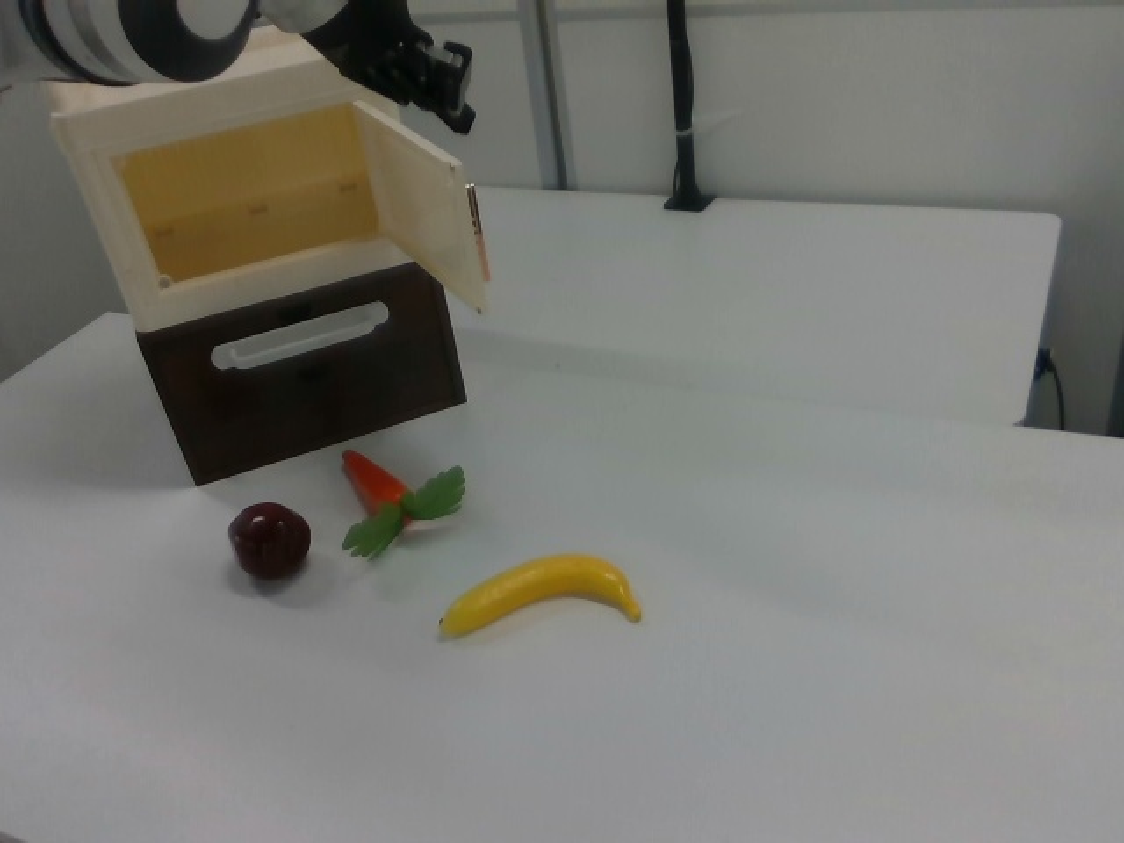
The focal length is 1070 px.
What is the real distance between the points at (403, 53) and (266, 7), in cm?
10.9
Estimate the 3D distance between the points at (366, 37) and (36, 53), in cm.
21.4
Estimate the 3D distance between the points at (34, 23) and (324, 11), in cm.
17.9
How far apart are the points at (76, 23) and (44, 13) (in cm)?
3.0
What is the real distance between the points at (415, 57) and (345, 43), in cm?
5.6
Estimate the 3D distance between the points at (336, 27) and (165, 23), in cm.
15.6
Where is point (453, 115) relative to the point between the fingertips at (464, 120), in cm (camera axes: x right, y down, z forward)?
-0.7, 0.2, -2.2
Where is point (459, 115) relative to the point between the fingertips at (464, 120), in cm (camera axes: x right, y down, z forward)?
-0.2, 0.3, -2.5
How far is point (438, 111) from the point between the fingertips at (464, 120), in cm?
3.2
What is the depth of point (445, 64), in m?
0.797
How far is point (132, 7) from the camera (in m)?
0.605
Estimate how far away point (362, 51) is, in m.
0.765
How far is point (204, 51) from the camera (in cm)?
63.3
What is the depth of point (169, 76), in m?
0.638
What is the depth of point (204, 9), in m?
0.622
